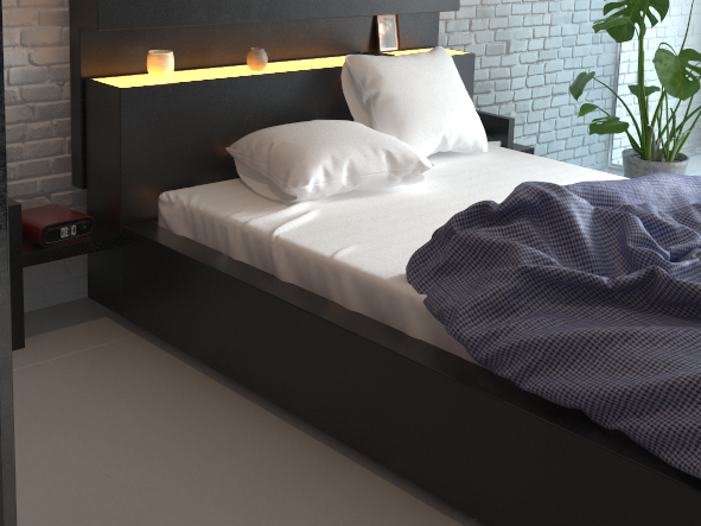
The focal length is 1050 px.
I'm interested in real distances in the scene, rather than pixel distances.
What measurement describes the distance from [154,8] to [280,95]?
54cm

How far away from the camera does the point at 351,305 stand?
8.95 ft

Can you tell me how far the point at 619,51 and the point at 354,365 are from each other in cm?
350

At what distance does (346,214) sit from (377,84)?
72 cm

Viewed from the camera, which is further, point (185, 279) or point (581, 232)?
point (185, 279)

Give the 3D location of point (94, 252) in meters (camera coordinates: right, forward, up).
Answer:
(-0.79, 3.30, 0.04)

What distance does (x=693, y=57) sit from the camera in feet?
13.8

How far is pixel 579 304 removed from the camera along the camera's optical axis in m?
2.39

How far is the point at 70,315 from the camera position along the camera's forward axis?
353 centimetres

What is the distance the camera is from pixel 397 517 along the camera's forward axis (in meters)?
2.47

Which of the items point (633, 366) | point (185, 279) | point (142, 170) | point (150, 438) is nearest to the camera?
point (633, 366)

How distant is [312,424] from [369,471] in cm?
22

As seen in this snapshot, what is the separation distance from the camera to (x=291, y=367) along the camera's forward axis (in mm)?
2813

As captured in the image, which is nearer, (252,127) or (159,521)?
(159,521)

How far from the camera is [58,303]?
11.9 feet

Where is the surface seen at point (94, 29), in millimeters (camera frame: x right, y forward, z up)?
(-795, 3224, 722)

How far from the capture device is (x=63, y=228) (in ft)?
10.6

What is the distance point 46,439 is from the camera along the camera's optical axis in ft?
9.08

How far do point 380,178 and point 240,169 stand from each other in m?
0.49

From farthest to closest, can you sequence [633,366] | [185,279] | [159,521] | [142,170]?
1. [142,170]
2. [185,279]
3. [159,521]
4. [633,366]

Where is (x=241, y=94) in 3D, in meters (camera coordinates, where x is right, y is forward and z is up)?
(-0.37, 3.51, 0.57)

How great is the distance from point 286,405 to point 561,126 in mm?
2964

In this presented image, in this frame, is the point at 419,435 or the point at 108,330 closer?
the point at 419,435
